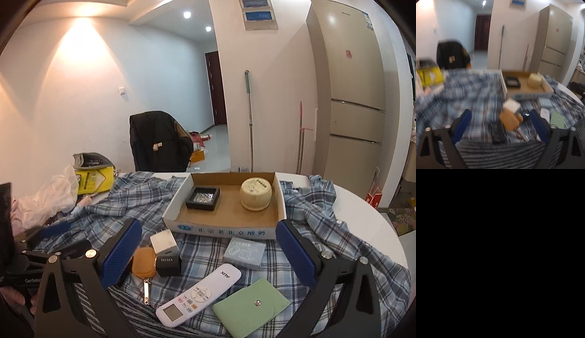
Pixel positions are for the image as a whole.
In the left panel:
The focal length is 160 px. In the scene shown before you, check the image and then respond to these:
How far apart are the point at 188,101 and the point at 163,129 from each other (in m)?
2.088

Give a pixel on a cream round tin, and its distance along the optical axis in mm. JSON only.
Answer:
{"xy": [256, 194], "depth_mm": 323}

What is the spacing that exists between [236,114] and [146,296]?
5.385 ft

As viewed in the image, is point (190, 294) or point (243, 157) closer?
point (190, 294)

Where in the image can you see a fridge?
(350, 104)

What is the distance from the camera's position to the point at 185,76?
9.700 ft

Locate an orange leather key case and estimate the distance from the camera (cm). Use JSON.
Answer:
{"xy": [143, 262], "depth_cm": 23.9}

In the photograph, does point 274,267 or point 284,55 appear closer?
point 274,267

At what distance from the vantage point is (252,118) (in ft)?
4.941

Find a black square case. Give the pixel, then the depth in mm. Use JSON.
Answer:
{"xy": [204, 198], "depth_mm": 392}

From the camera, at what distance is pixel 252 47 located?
1143mm

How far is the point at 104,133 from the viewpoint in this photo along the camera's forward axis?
5.205 feet

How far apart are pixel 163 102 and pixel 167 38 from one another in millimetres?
1418

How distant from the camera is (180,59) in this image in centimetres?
269.1

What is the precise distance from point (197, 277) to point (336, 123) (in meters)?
1.190

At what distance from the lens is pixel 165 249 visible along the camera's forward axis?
0.863 feet

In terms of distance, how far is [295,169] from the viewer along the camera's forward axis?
155.3 centimetres

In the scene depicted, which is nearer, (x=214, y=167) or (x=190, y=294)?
(x=190, y=294)

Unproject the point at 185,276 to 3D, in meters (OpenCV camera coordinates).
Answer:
(-0.038, 0.175, 0.230)

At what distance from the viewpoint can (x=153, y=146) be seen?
1.500m

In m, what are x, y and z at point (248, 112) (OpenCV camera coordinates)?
(0.414, -0.616, 1.494)

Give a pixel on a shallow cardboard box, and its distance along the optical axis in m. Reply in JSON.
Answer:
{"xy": [280, 205], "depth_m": 0.310}

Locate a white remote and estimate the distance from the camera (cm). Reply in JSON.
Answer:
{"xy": [198, 293], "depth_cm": 18.5}
